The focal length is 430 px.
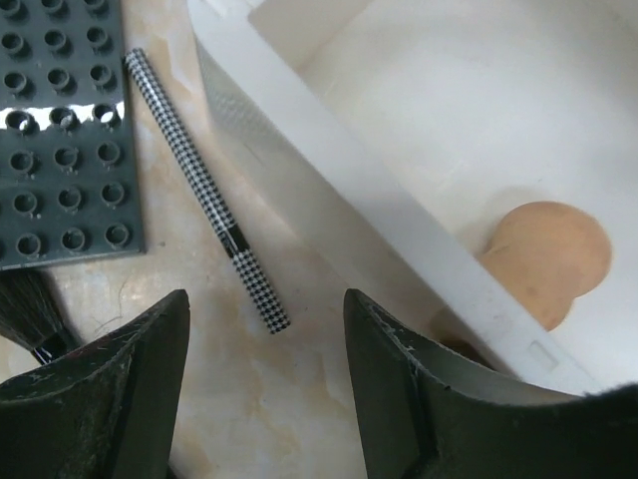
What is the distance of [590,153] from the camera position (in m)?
0.20

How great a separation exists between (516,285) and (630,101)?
0.12 metres

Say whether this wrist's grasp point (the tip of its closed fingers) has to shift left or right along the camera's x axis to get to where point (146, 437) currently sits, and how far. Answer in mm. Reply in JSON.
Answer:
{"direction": "left", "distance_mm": 21}

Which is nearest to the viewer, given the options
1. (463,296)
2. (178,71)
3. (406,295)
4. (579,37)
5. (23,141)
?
(463,296)

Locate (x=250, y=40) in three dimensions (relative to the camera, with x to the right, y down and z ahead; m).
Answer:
(-0.018, -0.051, 0.110)

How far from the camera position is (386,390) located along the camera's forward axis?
0.322 feet

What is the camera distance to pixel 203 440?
0.17m

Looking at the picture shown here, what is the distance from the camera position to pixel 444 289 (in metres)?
0.11

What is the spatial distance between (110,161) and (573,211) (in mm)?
169

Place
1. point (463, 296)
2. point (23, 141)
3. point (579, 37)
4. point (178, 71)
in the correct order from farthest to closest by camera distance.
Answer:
point (579, 37) → point (178, 71) → point (23, 141) → point (463, 296)

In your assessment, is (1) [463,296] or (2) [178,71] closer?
(1) [463,296]

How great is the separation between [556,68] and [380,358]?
170 mm

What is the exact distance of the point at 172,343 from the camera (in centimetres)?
11.8

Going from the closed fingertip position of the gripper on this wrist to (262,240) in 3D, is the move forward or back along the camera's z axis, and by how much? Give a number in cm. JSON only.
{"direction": "forward", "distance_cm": 3.2}

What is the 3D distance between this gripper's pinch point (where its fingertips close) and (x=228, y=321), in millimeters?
34

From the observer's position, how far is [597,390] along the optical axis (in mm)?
115

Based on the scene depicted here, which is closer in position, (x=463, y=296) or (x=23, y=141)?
(x=463, y=296)

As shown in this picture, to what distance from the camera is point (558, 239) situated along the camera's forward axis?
0.500 feet

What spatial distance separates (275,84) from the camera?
110 mm

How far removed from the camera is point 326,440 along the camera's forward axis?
175mm

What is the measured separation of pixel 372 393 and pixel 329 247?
6.5cm

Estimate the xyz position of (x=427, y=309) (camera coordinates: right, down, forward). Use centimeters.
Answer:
(3.1, 2.0, 12.8)

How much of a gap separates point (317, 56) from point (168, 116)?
0.229ft

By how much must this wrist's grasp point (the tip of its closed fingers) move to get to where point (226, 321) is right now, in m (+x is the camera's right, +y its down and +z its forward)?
(-0.020, 0.012, 0.025)

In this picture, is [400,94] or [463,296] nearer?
[463,296]

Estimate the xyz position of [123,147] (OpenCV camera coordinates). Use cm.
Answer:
(-7.8, -3.7, 16.4)
